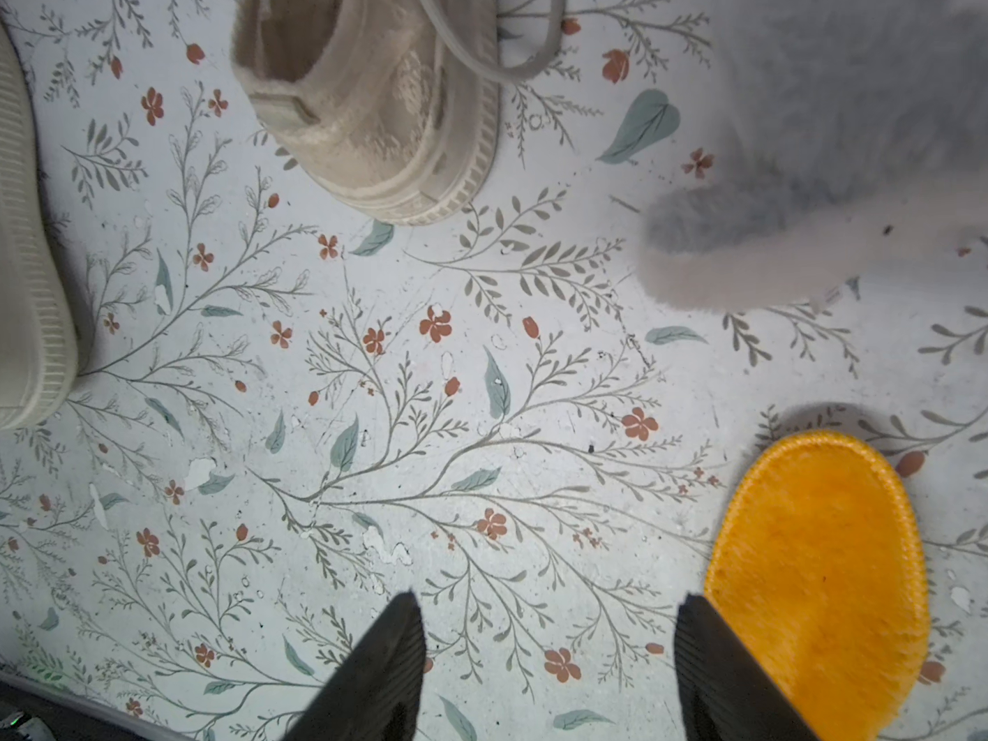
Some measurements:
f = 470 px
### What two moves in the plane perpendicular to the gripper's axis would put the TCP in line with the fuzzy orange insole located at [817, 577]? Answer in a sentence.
The alignment correction needed for the fuzzy orange insole located at [817, 577] in the gripper's own frame is 105 mm to the right and 67 mm down.

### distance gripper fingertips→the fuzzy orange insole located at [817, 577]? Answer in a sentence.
The fuzzy orange insole located at [817, 577] lies roughly 141 mm from the fingertips.

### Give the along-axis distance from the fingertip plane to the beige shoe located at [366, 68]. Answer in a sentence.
Along where the gripper points, the separation between its tips and the beige shoe located at [366, 68] is 98 mm.

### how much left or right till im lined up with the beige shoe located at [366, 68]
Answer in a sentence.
The sideways correction needed to align the end effector with the beige shoe located at [366, 68] is 56 mm to the left.

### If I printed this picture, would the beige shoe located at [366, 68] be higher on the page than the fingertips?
Yes.

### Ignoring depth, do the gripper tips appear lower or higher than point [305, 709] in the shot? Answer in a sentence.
In the shot, the gripper tips appear higher than point [305, 709].

